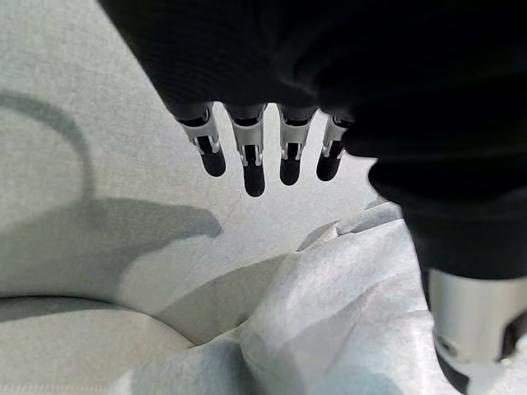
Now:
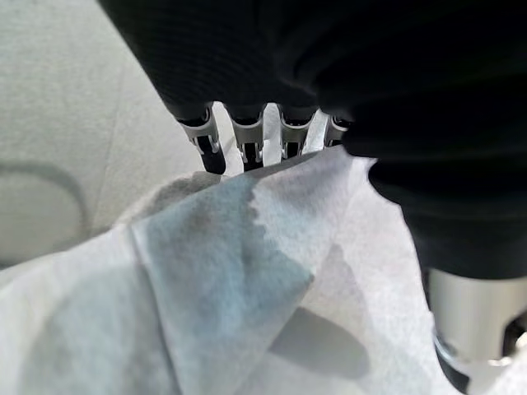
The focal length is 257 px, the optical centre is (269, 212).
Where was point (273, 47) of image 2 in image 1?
on the gripper
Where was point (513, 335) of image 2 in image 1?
on the gripper
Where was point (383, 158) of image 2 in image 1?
on the gripper
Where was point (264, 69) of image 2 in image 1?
on the gripper
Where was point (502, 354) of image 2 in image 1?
on the gripper
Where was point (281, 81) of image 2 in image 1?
on the gripper
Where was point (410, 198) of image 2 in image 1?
on the gripper
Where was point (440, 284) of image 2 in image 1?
on the gripper
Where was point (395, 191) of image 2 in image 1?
on the gripper
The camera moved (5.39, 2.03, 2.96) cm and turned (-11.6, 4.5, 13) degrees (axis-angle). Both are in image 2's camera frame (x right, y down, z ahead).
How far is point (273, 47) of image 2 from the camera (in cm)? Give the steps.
Same point in image 1: it moves with the camera, so can't triangulate
Estimated depth ≈ 5.8 cm
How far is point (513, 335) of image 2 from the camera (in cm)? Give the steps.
Same point in image 1: it moves with the camera, so can't triangulate
Estimated depth ≈ 6.7 cm
